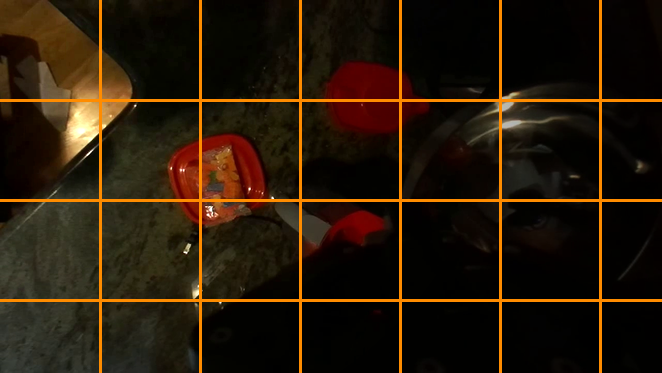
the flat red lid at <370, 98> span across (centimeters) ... 13.7
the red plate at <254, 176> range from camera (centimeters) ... 70.9
